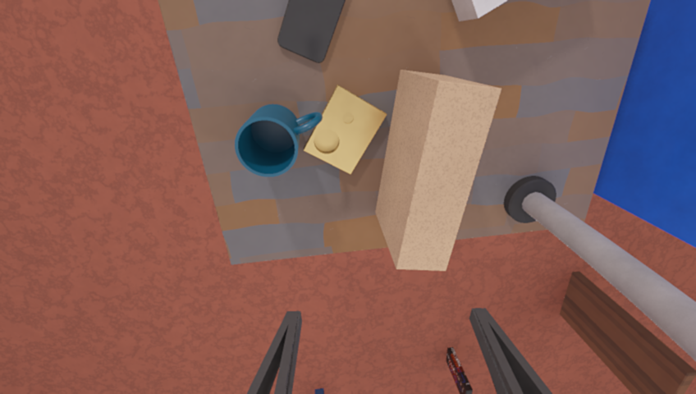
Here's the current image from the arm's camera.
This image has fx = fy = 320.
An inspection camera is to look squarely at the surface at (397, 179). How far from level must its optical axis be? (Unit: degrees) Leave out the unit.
0
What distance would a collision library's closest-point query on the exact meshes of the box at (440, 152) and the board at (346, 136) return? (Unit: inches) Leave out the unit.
0.5
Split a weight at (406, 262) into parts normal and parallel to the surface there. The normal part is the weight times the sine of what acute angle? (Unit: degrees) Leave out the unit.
90
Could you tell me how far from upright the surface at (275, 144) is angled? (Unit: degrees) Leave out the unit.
90
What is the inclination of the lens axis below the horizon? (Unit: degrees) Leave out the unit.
64
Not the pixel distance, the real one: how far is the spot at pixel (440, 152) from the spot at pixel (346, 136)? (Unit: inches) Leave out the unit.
7.0
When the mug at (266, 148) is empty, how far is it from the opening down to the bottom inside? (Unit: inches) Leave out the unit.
3.7
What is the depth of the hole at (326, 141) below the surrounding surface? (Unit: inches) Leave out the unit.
0.5
